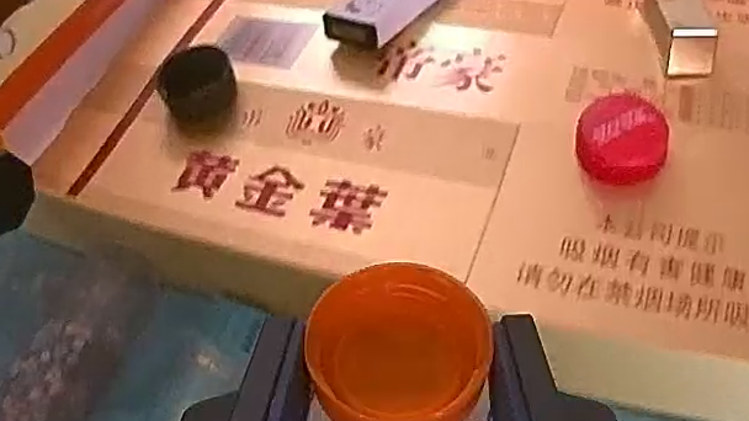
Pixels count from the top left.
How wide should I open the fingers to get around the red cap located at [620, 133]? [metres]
Approx. 0.030 m
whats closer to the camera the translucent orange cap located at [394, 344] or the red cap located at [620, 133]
The translucent orange cap
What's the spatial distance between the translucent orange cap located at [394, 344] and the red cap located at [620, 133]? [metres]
Approx. 0.132 m
